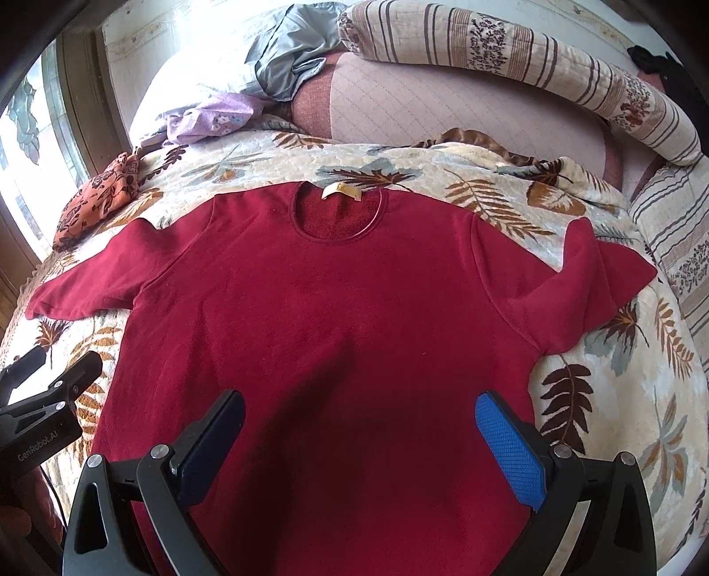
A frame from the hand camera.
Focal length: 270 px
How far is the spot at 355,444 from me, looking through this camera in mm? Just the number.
158
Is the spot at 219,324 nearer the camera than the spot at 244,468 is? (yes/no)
no
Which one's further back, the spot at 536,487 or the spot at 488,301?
spot at 488,301
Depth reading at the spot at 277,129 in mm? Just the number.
455
